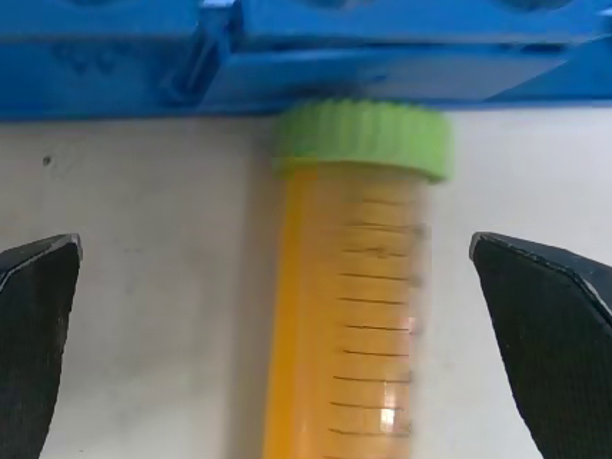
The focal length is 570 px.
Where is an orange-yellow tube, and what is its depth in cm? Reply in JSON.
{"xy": [341, 348], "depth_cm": 11.7}
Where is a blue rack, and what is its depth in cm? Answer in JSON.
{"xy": [56, 19], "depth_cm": 7.9}
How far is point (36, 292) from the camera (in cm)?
8.1
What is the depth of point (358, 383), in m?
0.12
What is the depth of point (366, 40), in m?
0.10
